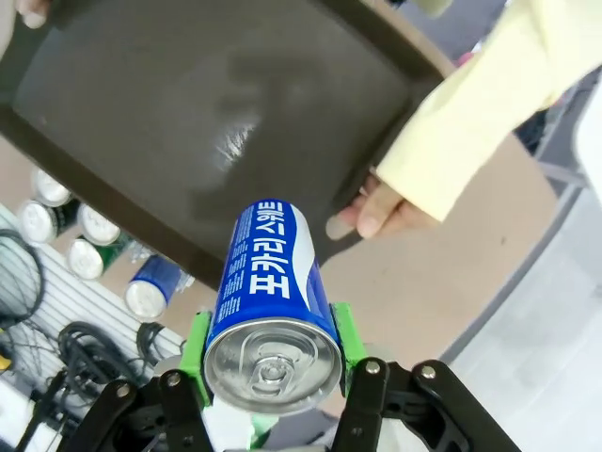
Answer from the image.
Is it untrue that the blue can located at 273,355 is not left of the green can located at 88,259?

no

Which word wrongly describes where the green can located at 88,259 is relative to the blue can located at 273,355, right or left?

right

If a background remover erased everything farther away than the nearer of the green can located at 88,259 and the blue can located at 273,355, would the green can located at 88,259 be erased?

yes

